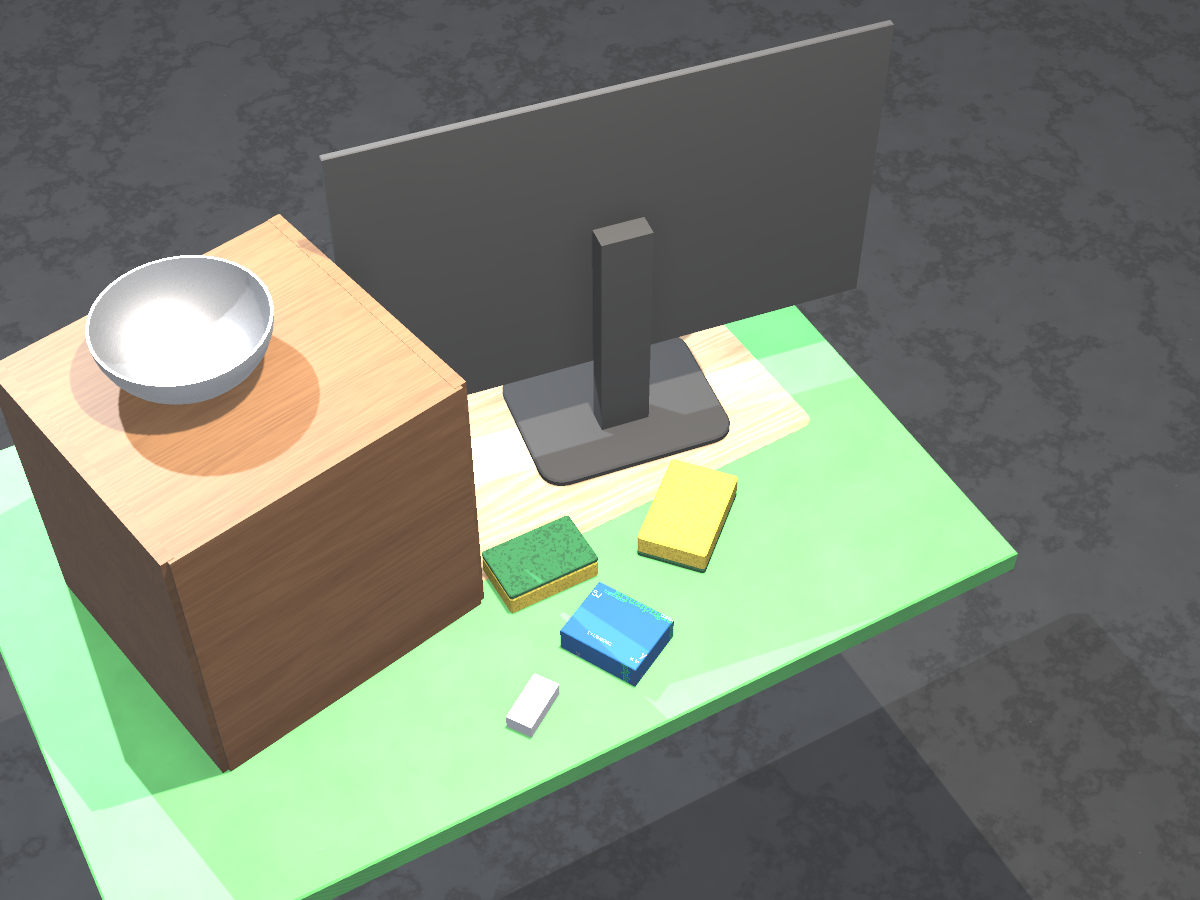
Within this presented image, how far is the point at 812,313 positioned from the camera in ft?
11.130

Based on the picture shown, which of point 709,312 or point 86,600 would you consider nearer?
point 86,600

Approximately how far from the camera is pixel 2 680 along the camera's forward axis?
2.856 meters

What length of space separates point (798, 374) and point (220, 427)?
0.735m

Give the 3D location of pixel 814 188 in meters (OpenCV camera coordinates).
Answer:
(0.220, -0.268, 1.863)

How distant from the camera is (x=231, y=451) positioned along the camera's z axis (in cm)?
154.7

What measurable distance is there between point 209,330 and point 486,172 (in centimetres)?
29.3

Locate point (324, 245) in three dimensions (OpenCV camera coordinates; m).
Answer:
(-0.534, -0.396, 3.518)

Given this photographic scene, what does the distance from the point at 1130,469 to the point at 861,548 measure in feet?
4.642

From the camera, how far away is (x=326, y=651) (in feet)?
5.566

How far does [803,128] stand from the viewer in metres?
1.796

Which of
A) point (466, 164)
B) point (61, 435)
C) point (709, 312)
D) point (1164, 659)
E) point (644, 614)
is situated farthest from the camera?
point (1164, 659)

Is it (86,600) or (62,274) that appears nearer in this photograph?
(86,600)

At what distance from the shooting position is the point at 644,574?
186.1cm

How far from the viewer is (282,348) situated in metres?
1.627

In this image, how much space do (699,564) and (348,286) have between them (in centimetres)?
46.1

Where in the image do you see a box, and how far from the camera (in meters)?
(617,633), 1.776 meters

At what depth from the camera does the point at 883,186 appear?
3.629 meters

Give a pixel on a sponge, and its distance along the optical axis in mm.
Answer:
(540,563), 1832 mm
